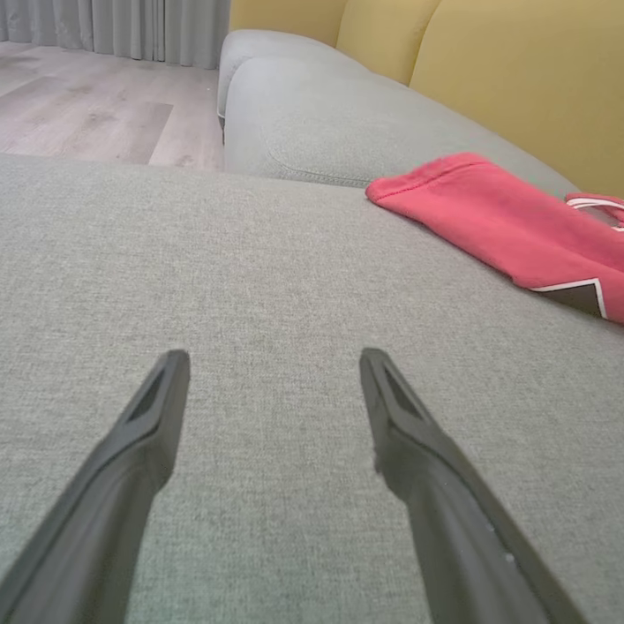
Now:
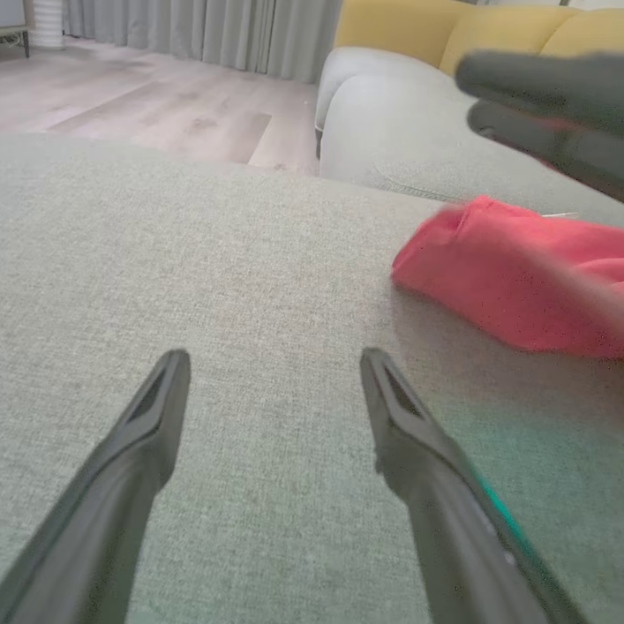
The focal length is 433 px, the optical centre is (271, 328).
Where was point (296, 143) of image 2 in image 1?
[201, 131]
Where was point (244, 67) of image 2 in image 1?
[139, 56]
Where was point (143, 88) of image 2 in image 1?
[29, 85]
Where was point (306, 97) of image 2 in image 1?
[208, 83]
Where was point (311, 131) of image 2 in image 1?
[214, 118]
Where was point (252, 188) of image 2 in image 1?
[119, 191]
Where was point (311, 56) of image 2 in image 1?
[208, 41]
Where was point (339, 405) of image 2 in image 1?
[205, 451]
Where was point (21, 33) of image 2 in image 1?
out of view
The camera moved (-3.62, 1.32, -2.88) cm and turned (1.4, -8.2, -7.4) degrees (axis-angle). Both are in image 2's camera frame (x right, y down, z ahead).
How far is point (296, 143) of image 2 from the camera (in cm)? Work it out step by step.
Same point in image 1: (201, 131)
Lens distortion: small
Corrected for the turn = (201, 131) rotated by (-1.4, 8.2, 7.4) degrees = (288, 142)
Parallax in x = 288 − 296 = -8 px, too small to triangulate
Depth by eye ≈ 187.6 cm
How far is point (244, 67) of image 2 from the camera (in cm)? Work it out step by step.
Same point in image 1: (139, 56)
Lens distortion: small
Corrected for the turn = (139, 56) rotated by (-1.4, 8.2, 7.4) degrees = (239, 67)
Parallax in x = 239 − 244 = -5 px, too small to triangulate
Depth by eye ≈ 326.7 cm
